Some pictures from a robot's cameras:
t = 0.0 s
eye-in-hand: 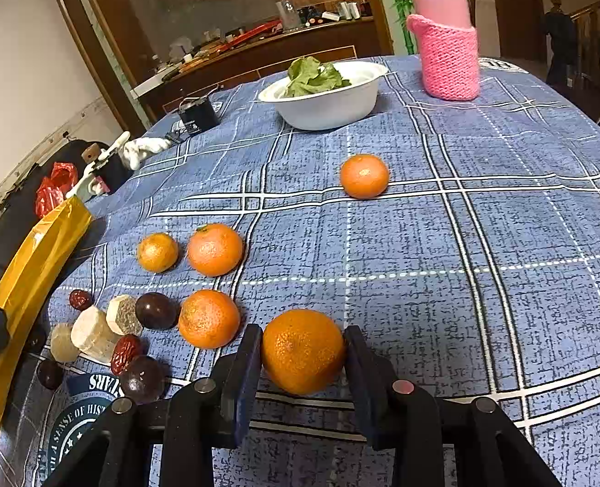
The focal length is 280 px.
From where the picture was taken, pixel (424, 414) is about 6.0 centimeters away.
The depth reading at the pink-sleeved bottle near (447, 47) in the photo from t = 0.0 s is 23.4 centimeters.
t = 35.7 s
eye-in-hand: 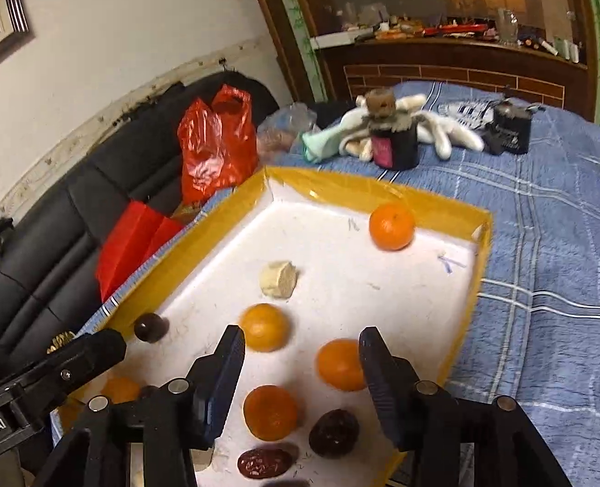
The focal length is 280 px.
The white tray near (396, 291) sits 19.3 centimeters from the camera.
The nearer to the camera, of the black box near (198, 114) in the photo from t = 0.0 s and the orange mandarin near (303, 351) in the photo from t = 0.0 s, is the orange mandarin.
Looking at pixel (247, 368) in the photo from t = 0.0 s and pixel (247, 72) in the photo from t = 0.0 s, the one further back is pixel (247, 72) in the photo from t = 0.0 s.
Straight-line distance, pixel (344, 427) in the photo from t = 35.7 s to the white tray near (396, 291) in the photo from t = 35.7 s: 10.5 centimeters.
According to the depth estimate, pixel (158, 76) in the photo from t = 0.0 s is 105.7 centimeters from the camera.
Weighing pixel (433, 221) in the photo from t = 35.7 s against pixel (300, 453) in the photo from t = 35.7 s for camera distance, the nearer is pixel (300, 453) in the photo from t = 35.7 s.
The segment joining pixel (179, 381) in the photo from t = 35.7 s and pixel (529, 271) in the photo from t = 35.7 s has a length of 23.6 centimeters.
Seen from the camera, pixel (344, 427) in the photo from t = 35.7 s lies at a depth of 11.9 centimeters.
